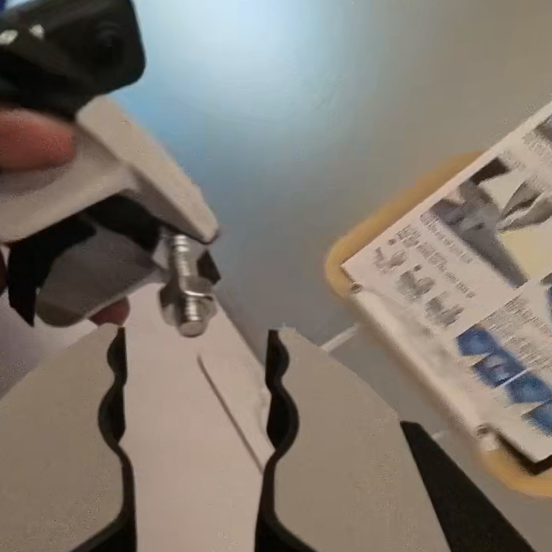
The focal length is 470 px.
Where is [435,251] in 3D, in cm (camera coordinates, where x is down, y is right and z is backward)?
(-1.8, 16.2, -54.6)

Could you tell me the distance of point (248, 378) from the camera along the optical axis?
0.529 metres

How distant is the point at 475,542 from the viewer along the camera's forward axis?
6.7cm

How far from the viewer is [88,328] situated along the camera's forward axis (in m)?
0.327

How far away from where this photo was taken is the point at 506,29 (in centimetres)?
66.5

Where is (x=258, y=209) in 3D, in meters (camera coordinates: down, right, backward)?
(-0.091, -0.035, -0.734)

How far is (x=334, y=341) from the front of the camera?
593mm

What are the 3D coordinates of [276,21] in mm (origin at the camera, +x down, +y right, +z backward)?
(-387, -13, -829)

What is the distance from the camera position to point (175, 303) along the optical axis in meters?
0.137

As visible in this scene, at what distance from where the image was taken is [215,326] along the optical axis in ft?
1.943

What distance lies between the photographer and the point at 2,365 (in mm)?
223

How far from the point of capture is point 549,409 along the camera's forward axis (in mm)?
440
